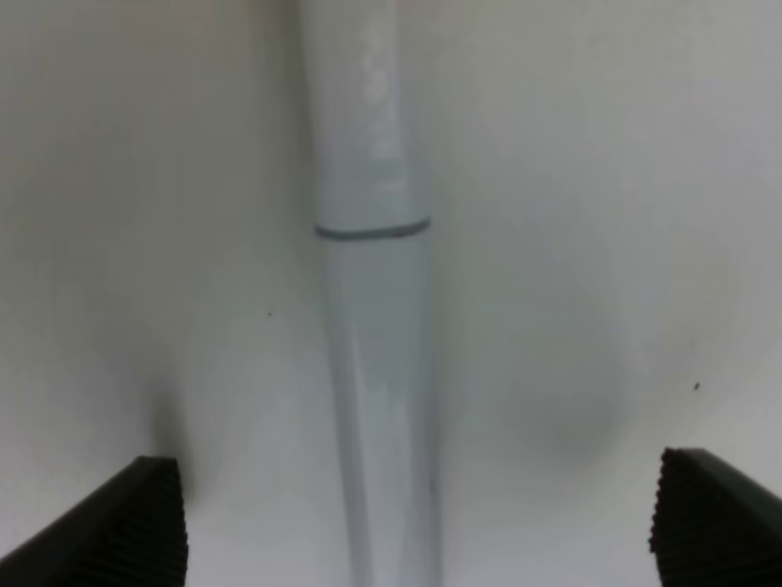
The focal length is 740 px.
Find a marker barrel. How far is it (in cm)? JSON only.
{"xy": [373, 306], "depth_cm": 10.7}
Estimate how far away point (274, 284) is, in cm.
10.7
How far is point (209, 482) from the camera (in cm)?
12.0
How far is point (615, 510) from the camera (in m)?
0.128
